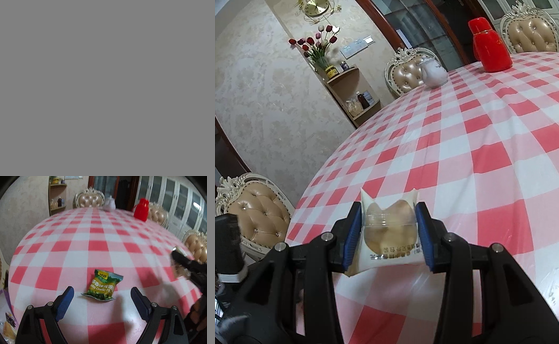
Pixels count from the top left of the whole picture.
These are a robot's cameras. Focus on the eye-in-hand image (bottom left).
Prompt: Estimate the camera's range to the checked desk at <98, 245>. (in metres) No need to be exact.
Response: 0.24 metres

Prompt: Estimate the camera's range to the surface at <91, 257>. (in metres) No need to be exact.
Response: 0.20 metres

Prompt: Estimate the camera's range to the green garlic-pea packet at <103, 286>. (in metres) No need to be exact.
Response: 0.13 metres

Prompt: Estimate the camera's range to the surface at <130, 201>. (in metres) No need to be exact.
Response: 1.99 metres

Prompt: Estimate the camera's range to the surface at <165, 267>. (in metres) No need to be exact.
Response: 0.21 metres

